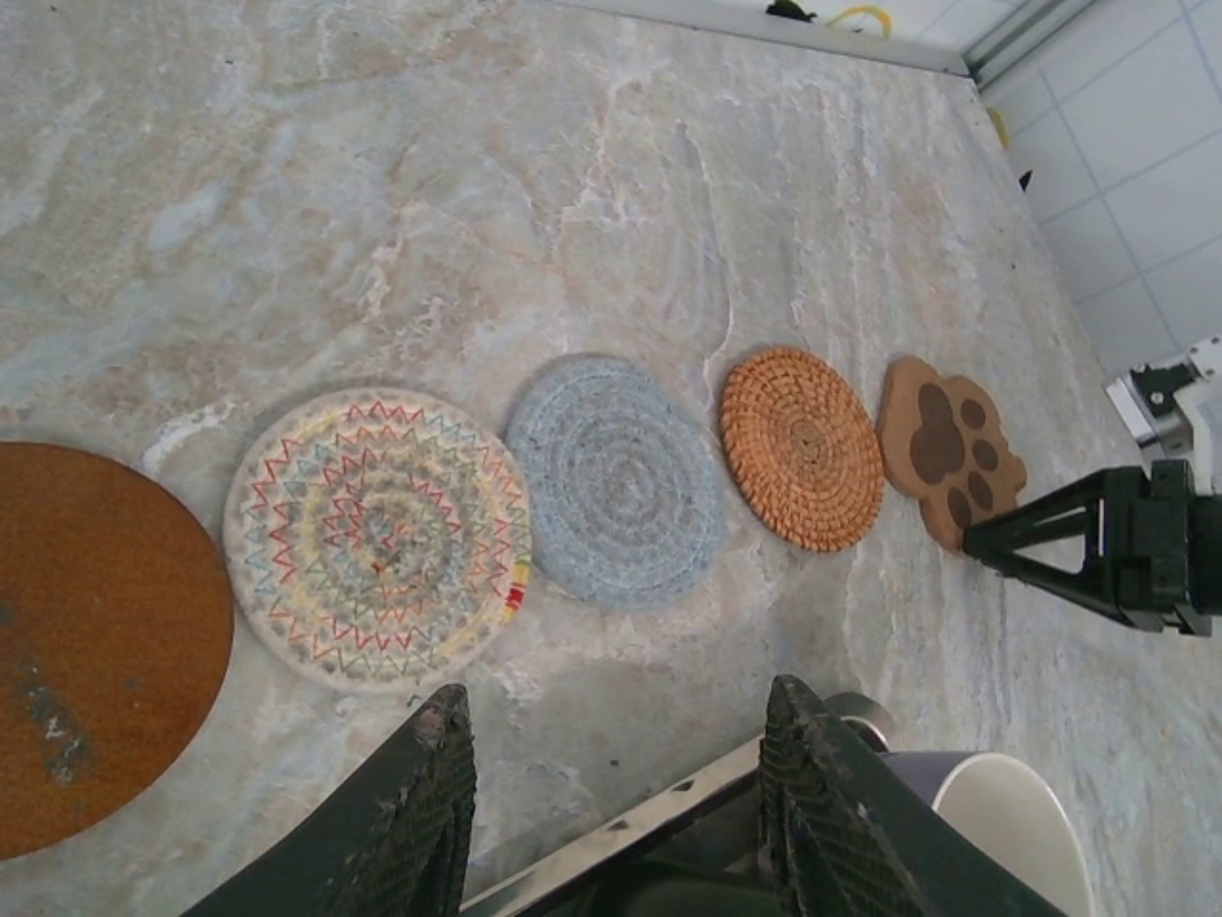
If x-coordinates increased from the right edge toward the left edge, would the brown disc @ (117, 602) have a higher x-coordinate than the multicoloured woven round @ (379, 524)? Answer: Yes.
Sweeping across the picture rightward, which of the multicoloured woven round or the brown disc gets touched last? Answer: The multicoloured woven round.
